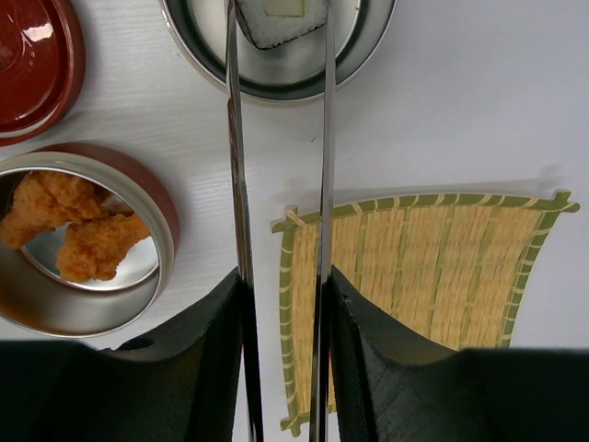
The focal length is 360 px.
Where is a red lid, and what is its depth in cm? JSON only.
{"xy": [41, 41], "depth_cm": 19.5}
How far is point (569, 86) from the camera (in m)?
0.249
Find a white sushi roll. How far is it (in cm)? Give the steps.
Pixel: (271, 23)
Opposite edges: (239, 24), (323, 24)
Apparent size = 323 - 239 = 84 px
Actual size ≈ 4.8 cm
Depth = focal length * actual size / apparent size = 360 * 4.8 / 84 = 20.6 cm
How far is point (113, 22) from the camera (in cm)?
20.2
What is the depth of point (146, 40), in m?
0.208
